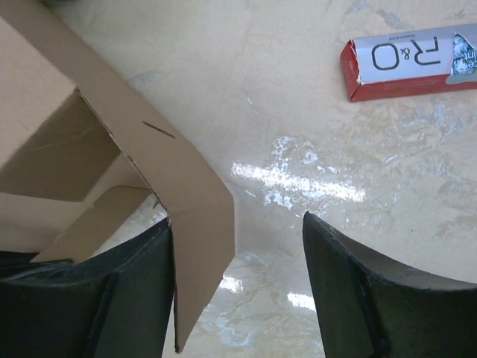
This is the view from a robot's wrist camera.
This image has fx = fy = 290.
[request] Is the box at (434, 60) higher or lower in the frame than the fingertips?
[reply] higher
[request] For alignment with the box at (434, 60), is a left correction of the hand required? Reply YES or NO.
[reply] NO
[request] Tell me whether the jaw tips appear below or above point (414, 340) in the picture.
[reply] above
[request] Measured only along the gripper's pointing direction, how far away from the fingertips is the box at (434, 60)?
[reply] 17.6 cm
